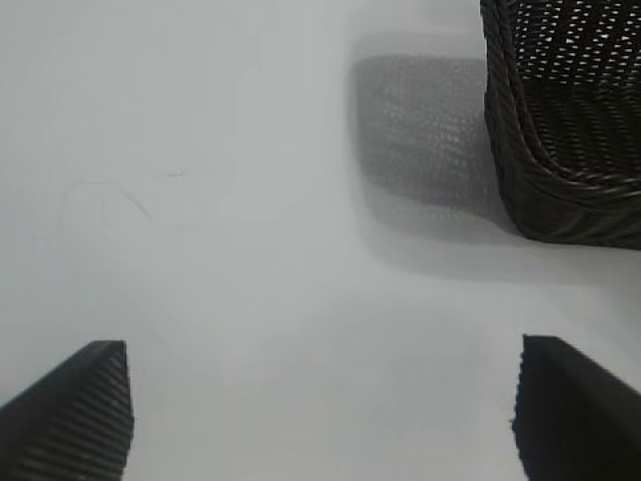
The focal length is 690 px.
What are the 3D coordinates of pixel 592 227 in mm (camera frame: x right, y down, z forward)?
(163, -8, 412)

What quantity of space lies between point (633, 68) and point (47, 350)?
44.5 cm

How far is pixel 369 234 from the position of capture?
1.435 feet

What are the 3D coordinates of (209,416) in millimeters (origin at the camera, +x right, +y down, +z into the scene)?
(-58, 91, 360)

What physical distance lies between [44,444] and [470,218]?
0.393m

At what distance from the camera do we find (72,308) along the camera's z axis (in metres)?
0.393

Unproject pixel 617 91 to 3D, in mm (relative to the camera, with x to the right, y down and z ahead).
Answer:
(227, -114, 521)

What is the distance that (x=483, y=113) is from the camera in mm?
513

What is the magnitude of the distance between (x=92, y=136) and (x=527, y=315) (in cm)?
30.9

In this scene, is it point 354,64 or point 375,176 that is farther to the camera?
point 354,64

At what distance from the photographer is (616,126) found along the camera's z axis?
0.497 m

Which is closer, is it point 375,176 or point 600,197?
point 600,197

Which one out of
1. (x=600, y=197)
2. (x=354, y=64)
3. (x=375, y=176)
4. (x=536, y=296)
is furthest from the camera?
(x=354, y=64)

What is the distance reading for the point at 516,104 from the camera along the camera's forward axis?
388 mm

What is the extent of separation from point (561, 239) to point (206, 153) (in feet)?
0.789

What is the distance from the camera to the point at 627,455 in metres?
0.092

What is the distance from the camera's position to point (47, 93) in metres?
0.494

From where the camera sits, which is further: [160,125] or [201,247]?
[160,125]

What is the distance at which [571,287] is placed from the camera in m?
0.423

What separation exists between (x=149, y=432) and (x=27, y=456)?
0.953ft

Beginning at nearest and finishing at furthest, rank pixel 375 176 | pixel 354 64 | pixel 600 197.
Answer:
pixel 600 197, pixel 375 176, pixel 354 64

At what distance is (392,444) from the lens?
1.174 feet

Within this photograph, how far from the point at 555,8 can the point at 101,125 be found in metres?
0.325
